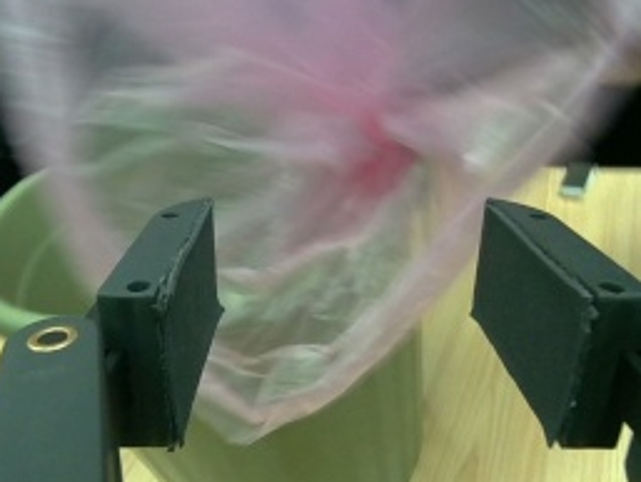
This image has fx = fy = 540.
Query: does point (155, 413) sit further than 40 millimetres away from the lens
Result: Yes
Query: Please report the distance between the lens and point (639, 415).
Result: About 74 millimetres
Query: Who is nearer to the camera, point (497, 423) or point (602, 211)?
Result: Point (497, 423)
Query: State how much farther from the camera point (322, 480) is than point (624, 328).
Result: About 177 millimetres
